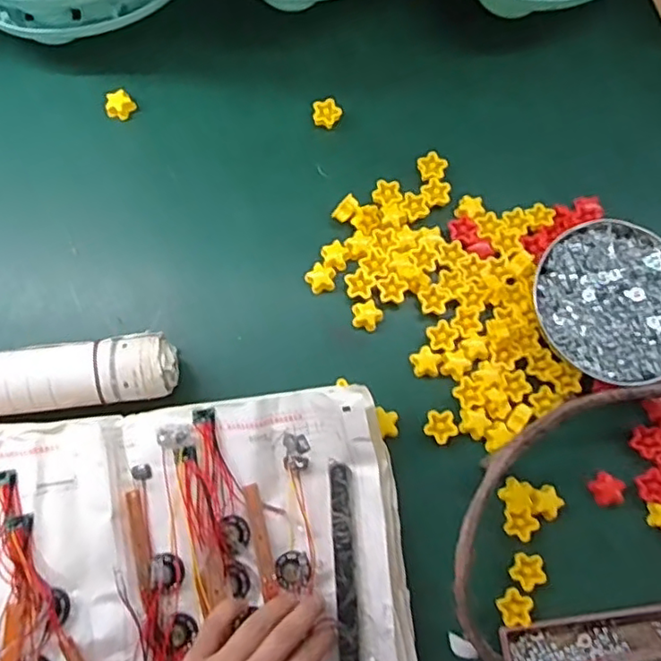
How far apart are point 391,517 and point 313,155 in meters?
0.331

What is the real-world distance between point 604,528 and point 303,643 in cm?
25.5

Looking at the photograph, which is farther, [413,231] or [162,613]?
[413,231]

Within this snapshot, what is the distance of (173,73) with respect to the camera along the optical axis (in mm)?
579

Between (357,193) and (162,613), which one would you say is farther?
(357,193)

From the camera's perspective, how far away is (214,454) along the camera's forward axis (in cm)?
46.0

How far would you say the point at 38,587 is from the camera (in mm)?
420

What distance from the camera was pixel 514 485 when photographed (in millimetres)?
485

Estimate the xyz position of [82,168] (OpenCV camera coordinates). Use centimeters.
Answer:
(-22.9, -14.9, 55.4)

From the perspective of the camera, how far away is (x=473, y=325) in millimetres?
514

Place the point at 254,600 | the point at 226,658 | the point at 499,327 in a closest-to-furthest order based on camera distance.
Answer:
the point at 226,658 → the point at 254,600 → the point at 499,327

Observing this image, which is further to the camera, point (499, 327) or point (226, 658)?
point (499, 327)

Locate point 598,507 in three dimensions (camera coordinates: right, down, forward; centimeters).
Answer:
(21.7, 14.3, 48.7)

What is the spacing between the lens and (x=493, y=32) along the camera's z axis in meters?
0.579

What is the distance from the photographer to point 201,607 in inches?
17.46

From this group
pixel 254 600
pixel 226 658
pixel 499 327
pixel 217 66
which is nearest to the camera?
pixel 226 658

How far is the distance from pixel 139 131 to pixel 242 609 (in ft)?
1.395

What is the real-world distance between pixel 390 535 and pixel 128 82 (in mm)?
474

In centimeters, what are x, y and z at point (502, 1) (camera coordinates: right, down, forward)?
(15.7, -30.0, 54.8)

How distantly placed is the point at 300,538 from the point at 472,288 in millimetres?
252

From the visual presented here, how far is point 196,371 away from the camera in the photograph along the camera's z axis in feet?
1.667

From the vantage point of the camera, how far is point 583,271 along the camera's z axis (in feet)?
1.610

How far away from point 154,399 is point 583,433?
1.171ft
